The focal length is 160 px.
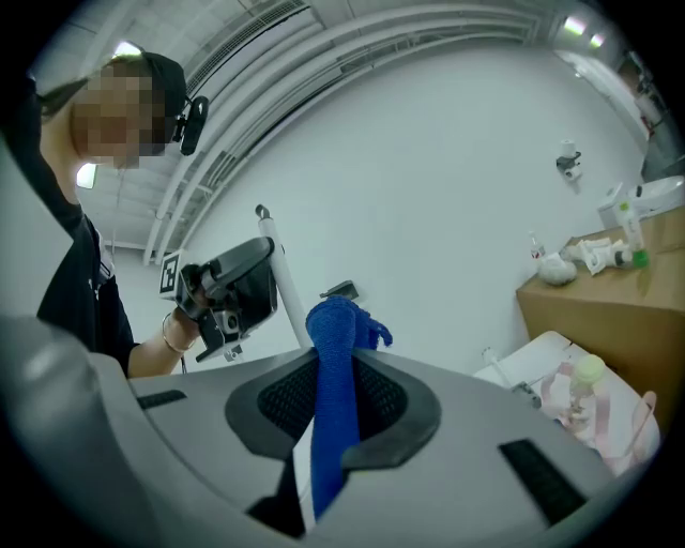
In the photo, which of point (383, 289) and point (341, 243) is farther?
point (341, 243)

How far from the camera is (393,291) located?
80.0cm

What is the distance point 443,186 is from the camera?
722mm

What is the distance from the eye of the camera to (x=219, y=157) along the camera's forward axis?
1164mm

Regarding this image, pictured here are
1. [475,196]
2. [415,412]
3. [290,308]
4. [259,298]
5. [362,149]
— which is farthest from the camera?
[362,149]

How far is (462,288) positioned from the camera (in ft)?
2.205

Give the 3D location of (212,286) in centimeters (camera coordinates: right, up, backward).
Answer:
(-15.9, -2.1, -17.2)

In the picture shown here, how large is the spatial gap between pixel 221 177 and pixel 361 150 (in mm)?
1450

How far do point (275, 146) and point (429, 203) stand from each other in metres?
1.377

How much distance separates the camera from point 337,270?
920 mm

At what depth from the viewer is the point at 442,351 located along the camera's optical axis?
0.688 m

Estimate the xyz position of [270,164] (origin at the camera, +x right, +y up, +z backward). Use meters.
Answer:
(-0.598, 0.919, -1.200)

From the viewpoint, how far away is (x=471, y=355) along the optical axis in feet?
2.068

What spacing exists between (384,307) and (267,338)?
883 mm

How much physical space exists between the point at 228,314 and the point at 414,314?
0.790m

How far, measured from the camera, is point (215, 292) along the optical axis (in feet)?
0.598

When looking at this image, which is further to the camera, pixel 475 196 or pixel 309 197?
pixel 309 197
